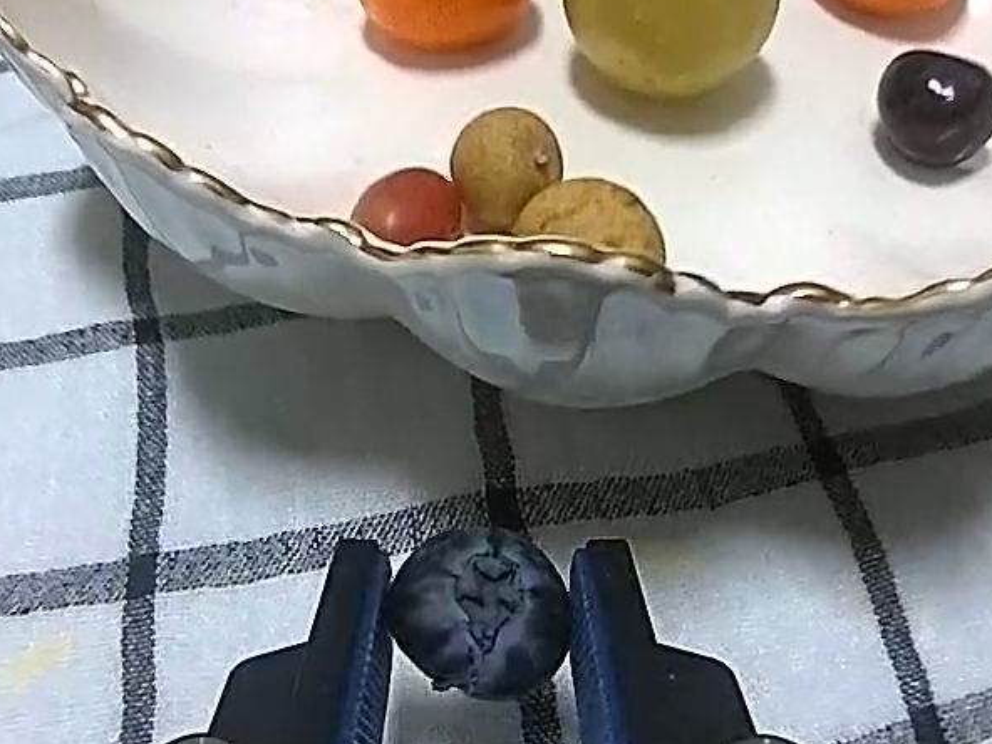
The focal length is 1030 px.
The span of the blueberry near <476, 609> from edge to edge is 0.8 inches.
The range from the camera to the blueberry near <476, 609> is 4.4 inches.
The blueberry near <476, 609> and the white scalloped bowl near <178, 12> sit about 6.7 inches from each other.
